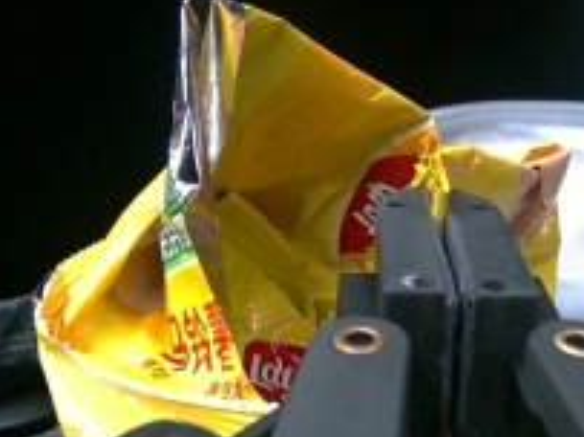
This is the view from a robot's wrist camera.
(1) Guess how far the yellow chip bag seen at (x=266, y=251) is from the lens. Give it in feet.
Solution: 0.5
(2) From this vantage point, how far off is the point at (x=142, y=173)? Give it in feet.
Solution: 4.5
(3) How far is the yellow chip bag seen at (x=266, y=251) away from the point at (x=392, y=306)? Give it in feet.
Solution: 0.2
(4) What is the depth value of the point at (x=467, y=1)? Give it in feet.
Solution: 4.2
